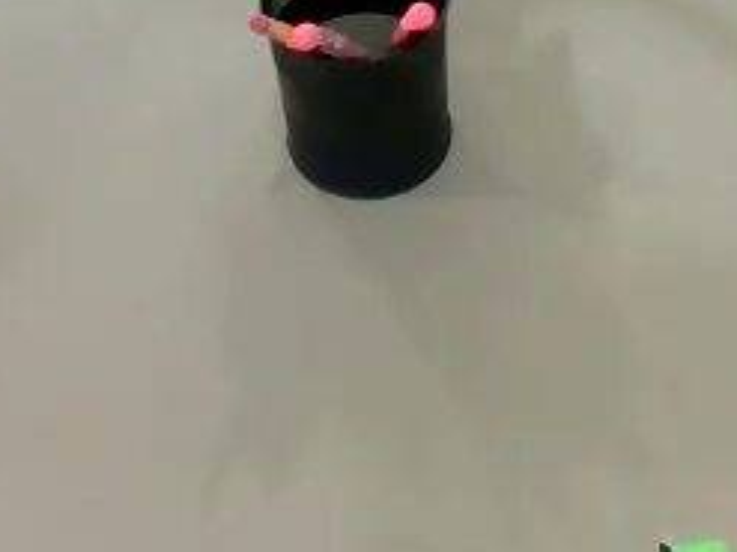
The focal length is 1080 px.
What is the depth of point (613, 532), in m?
0.431
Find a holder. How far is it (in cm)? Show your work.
Pixel: (359, 105)
Edges: (276, 64), (446, 60)
Size in the image = √((446 − 276)² + (64 − 60)²) = 170 px
Real size ≈ 7.3 cm
Depth = focal length × real size ÷ size in the image = 1080 × 7.3 ÷ 170 = 46.4 cm
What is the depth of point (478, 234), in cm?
50.5
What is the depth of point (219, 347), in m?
0.488
